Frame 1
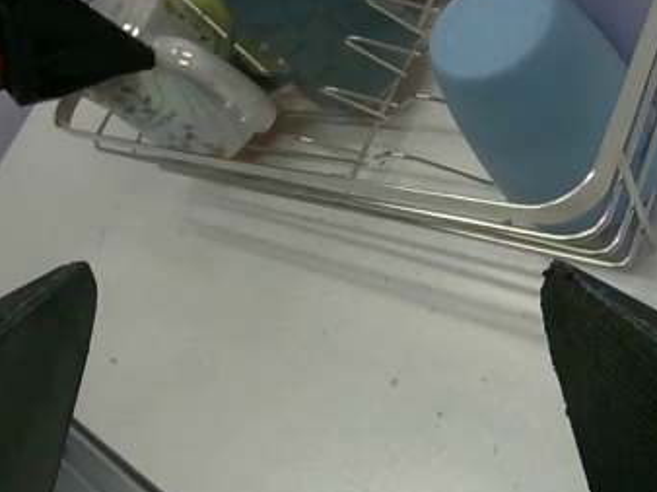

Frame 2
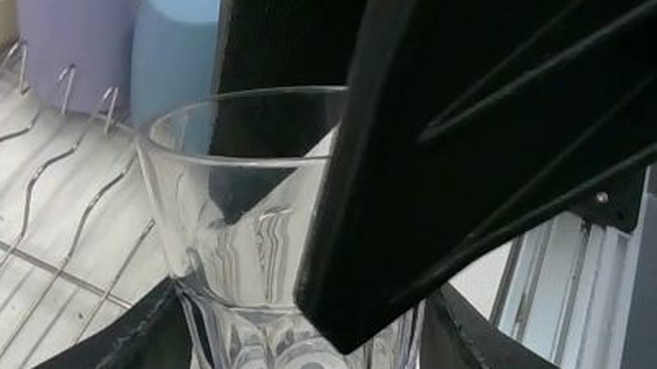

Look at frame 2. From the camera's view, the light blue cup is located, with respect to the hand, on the left.
